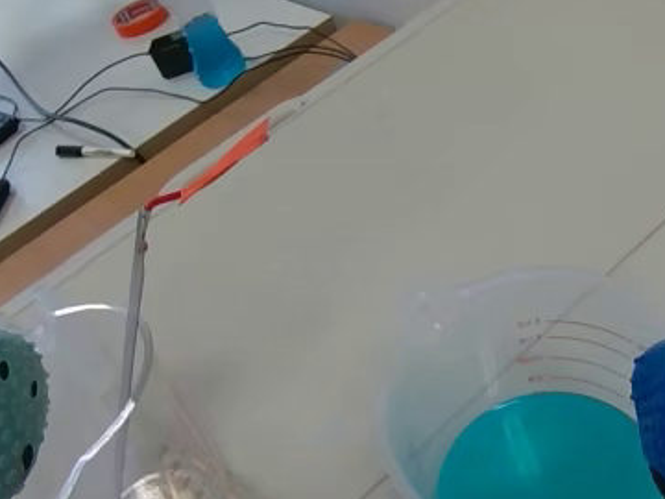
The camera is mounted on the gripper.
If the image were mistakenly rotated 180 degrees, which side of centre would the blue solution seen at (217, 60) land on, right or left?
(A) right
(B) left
(A) right

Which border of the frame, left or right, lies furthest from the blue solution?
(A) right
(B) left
(A) right

